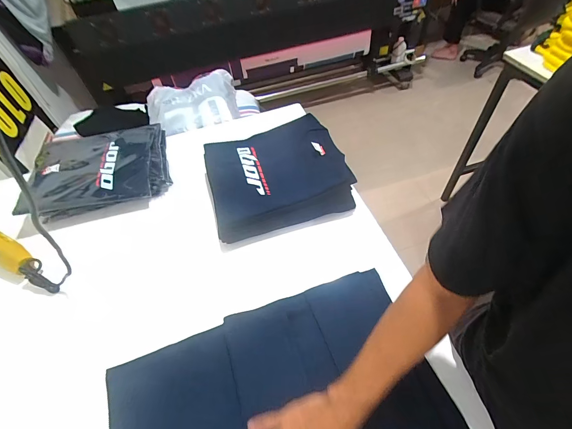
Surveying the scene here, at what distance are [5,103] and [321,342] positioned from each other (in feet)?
6.668

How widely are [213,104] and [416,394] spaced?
990 mm

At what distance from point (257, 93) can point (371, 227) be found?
1888 mm

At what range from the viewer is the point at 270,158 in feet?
2.509

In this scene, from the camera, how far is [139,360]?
0.556 m

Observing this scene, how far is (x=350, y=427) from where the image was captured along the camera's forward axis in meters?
0.426

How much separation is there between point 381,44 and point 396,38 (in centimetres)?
14.5

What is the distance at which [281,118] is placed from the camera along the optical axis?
1.041m

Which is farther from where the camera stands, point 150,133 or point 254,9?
point 254,9

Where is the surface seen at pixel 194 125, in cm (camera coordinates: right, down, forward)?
(-31.4, -30.5, 101.4)

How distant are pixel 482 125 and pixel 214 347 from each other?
1.488 m

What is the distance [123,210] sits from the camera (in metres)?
0.823

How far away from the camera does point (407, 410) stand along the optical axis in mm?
467

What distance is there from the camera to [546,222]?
1.017 ft

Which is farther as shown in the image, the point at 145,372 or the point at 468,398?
the point at 145,372

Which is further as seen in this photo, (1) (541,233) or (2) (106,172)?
(2) (106,172)

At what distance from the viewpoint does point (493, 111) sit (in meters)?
1.317

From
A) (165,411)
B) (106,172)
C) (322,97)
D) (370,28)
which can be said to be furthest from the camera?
(322,97)

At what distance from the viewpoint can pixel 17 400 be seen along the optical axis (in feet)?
1.874

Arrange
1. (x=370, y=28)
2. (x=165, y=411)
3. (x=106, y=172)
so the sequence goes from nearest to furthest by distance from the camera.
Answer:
(x=165, y=411) → (x=106, y=172) → (x=370, y=28)

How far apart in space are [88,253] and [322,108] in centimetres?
215.5

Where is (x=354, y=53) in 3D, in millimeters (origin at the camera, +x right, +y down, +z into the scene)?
(496, -1178, 2164)

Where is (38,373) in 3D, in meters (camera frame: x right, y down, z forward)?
(-0.500, 0.322, 0.597)
